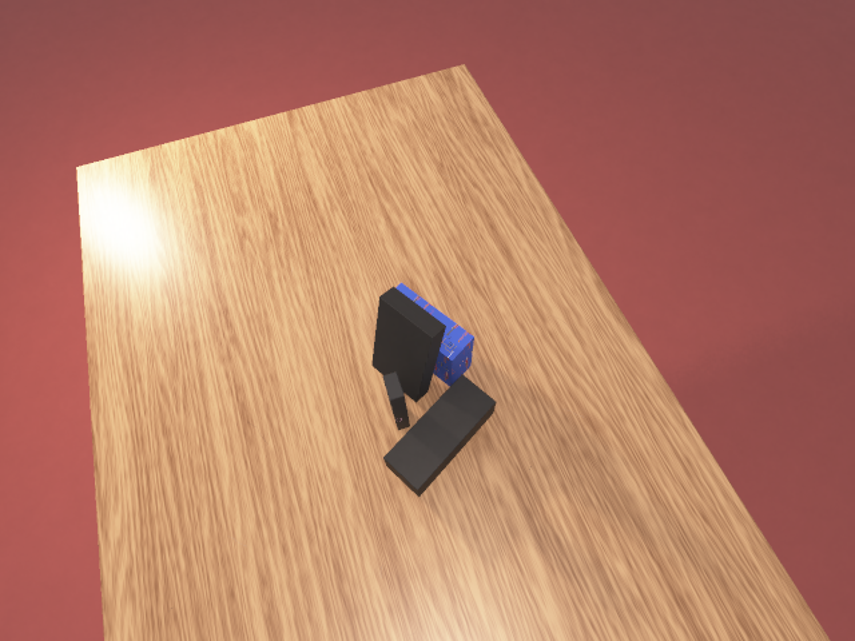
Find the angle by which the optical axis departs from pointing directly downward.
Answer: Approx. 28°
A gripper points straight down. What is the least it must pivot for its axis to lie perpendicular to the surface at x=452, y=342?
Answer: Approx. 0°
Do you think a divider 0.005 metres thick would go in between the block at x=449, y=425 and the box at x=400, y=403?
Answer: Yes
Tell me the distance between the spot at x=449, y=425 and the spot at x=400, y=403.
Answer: Approx. 0.062 metres
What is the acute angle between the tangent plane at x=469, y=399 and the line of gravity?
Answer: Approx. 90°
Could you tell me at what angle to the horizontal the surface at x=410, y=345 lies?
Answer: Approx. 75°
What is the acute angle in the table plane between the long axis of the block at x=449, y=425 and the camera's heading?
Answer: Approx. 45°
